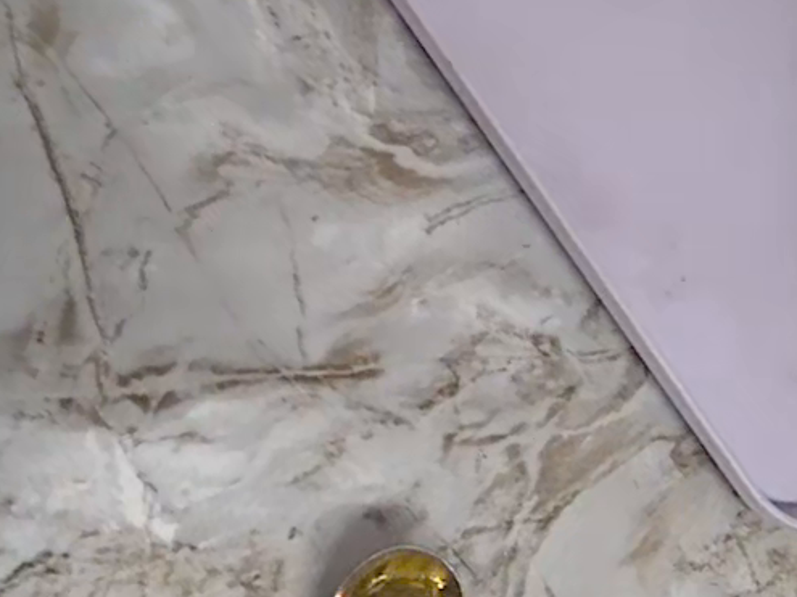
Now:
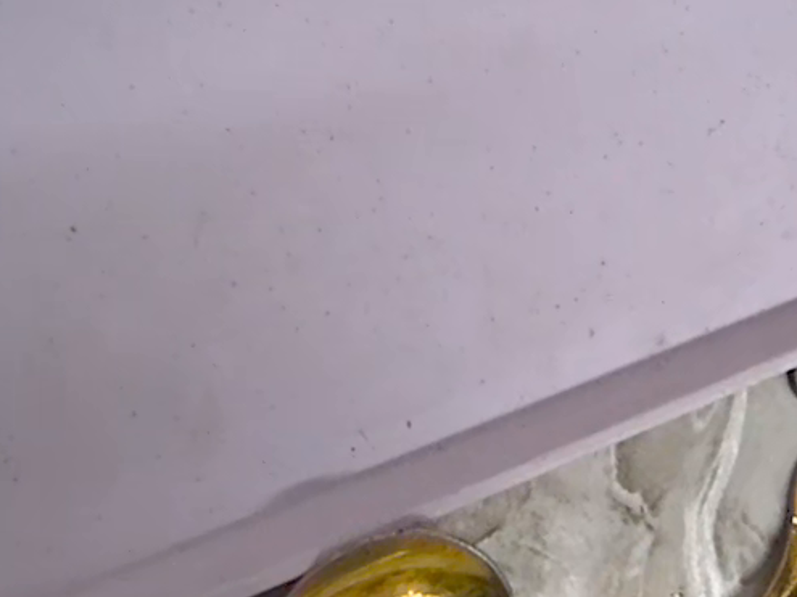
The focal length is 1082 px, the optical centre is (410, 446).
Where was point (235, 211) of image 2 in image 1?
out of view
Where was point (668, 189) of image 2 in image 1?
out of view
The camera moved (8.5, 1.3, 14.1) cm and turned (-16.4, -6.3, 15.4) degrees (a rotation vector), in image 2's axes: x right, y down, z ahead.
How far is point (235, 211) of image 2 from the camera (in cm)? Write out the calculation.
Same point in image 1: out of view, so can't triangulate
Depth ≈ 17.5 cm
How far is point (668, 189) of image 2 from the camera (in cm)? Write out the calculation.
Same point in image 1: out of view, so can't triangulate
Depth ≈ 19.8 cm
